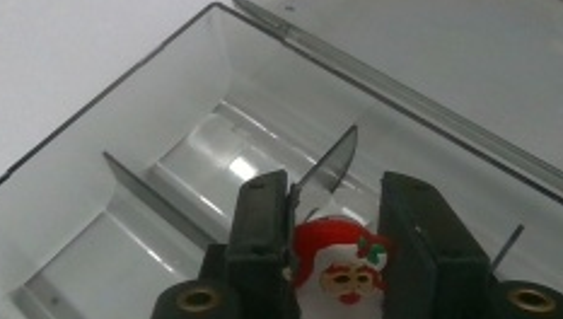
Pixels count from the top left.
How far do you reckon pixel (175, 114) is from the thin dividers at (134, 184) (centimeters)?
3.3 cm
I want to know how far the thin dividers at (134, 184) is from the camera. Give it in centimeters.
17.5 cm
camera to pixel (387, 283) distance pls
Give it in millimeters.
91 mm
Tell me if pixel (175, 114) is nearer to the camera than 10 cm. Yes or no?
no
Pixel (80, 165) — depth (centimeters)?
17.0 cm
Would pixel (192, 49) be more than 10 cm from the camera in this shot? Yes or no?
yes
